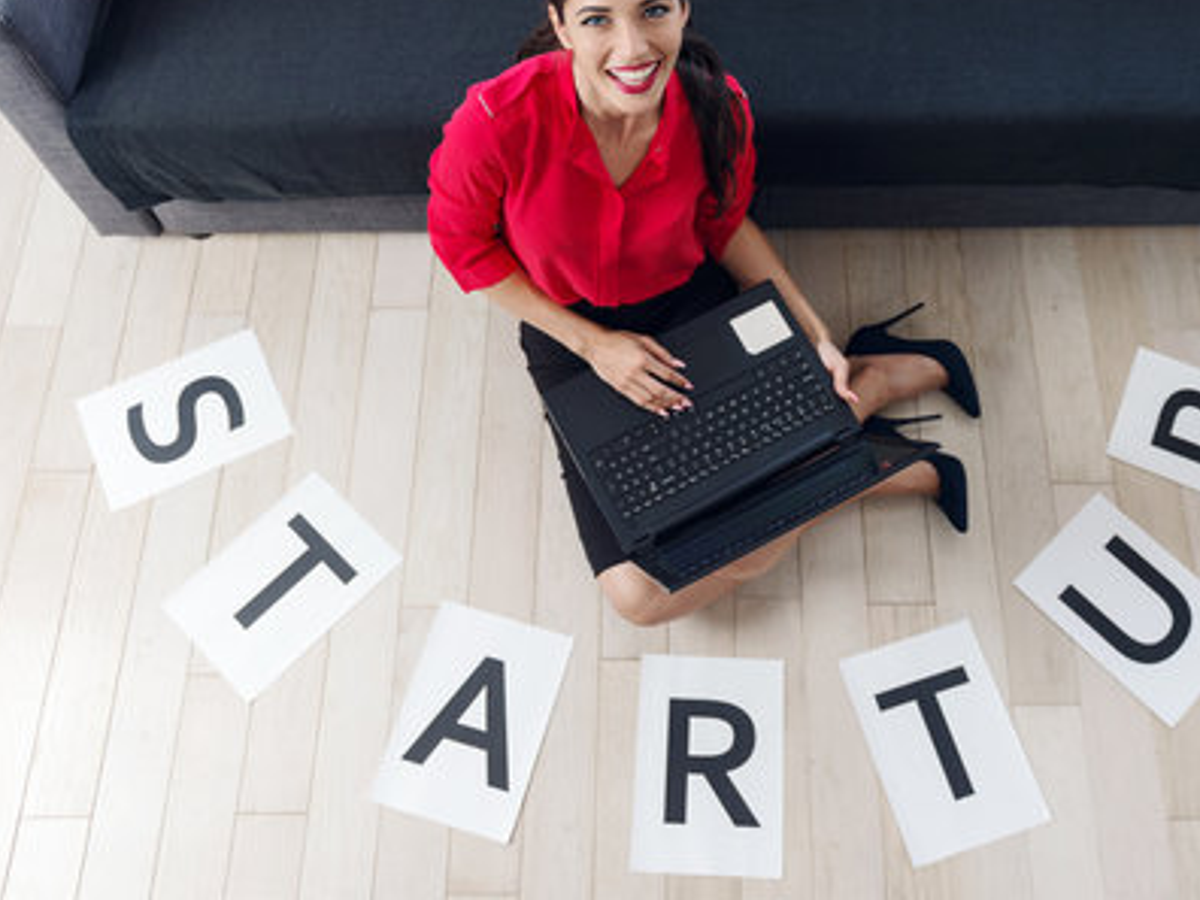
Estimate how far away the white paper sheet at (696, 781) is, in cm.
168.7
